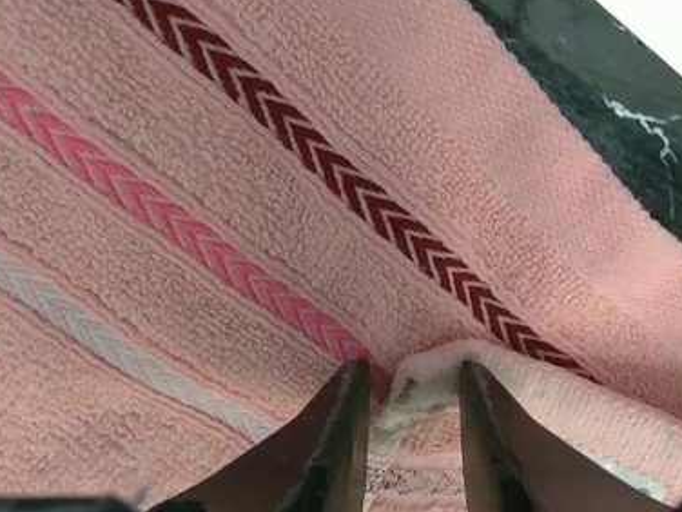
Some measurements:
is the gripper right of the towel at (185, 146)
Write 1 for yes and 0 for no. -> 1
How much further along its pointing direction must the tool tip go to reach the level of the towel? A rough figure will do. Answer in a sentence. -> Measured along the approach axis, the fingertips are short of the towel by 2 cm.
